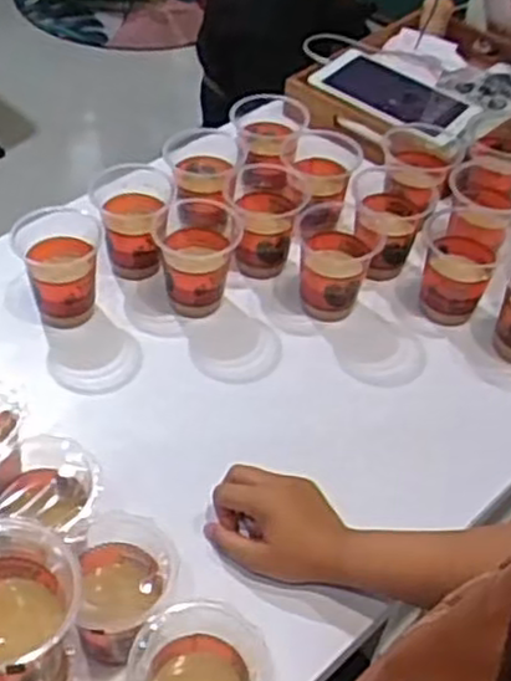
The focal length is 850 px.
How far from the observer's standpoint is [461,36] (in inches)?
49.82

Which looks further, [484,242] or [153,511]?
[484,242]

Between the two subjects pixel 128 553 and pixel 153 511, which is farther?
pixel 153 511

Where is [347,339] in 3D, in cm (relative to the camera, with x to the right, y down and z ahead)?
(9.6, 0.0, 90.3)

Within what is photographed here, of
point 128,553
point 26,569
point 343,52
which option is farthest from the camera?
point 343,52

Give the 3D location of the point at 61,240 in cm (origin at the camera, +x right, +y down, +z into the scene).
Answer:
(-19.8, -10.2, 86.6)

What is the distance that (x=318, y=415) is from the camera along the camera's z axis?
0.839 meters

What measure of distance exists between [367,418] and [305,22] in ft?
3.091

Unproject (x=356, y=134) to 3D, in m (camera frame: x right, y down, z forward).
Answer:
(0.127, -0.260, 1.102)

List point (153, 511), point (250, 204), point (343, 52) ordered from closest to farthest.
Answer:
point (153, 511) → point (250, 204) → point (343, 52)

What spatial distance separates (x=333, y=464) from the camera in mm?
816

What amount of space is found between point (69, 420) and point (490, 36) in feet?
2.856

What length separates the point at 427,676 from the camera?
0.325 meters

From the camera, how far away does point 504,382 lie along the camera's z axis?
879 mm

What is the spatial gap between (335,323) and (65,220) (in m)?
0.300

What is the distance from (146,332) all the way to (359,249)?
24.1 centimetres

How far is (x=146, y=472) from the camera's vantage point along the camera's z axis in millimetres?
768

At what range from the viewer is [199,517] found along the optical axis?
0.739 metres

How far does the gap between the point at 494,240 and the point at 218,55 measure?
0.806 metres

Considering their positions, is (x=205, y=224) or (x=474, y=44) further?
(x=474, y=44)

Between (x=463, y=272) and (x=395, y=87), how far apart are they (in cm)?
40.5

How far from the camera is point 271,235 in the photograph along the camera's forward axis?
90.1cm

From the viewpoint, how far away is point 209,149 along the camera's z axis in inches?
40.40
